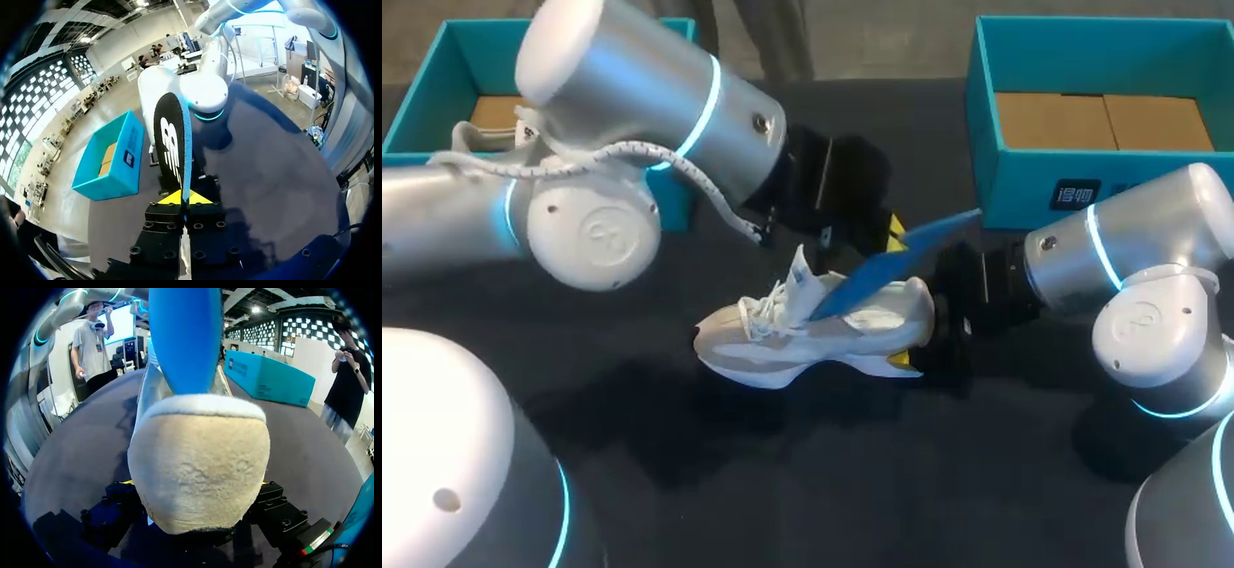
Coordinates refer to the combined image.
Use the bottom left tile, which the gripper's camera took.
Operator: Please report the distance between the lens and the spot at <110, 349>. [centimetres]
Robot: 259.8 cm
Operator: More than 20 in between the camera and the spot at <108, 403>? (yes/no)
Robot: No
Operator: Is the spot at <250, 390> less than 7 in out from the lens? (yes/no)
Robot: No
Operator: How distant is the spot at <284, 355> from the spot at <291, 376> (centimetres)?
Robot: 683.8 cm
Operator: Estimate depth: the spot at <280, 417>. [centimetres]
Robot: 26.2 cm
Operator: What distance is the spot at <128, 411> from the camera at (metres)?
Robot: 0.257 m
